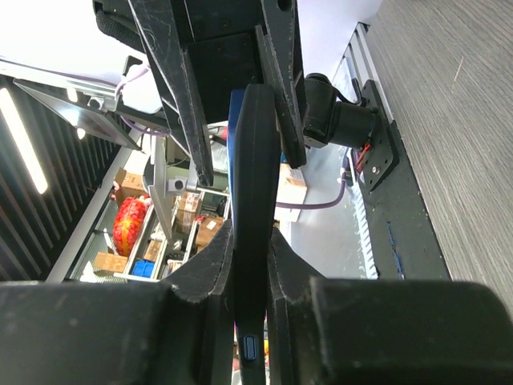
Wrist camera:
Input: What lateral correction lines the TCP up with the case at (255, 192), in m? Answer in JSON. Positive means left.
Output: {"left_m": -0.002}
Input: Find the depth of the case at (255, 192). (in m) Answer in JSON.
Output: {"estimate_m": 0.092}
